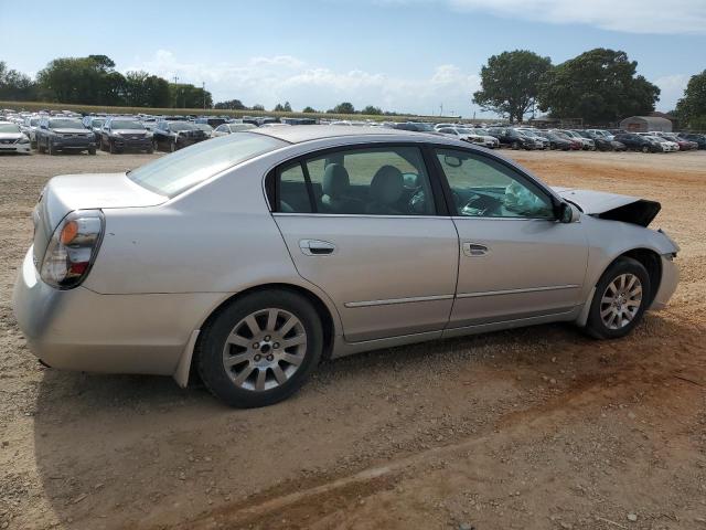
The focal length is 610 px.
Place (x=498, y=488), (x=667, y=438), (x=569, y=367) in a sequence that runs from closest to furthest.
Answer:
(x=498, y=488), (x=667, y=438), (x=569, y=367)

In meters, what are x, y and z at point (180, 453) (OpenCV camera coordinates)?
(-0.87, 0.95, 3.06)

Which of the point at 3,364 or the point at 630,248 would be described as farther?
the point at 630,248

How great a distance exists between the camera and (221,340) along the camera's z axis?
10.7 ft

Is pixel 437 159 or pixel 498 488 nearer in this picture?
pixel 498 488

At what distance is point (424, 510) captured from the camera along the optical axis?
271 cm

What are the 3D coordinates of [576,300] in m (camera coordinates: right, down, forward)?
(1.67, 0.27, 4.55)

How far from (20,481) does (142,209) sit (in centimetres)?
140

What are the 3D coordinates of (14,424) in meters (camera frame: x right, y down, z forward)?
(-1.80, 0.85, 3.23)

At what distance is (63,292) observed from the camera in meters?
2.97

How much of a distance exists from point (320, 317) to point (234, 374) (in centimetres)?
61

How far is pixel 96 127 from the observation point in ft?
99.9

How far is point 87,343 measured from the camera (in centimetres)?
304

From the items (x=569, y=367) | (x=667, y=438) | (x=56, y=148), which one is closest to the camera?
(x=667, y=438)

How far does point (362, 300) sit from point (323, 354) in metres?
0.45

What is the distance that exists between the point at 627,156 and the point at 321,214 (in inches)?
1666

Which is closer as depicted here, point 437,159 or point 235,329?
point 235,329

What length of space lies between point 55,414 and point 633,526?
117 inches

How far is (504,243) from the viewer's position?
4082 mm

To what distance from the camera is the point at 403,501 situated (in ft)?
9.05

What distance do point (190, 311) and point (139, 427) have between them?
71 centimetres

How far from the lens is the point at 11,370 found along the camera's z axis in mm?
3809

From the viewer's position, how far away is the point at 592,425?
3525 millimetres
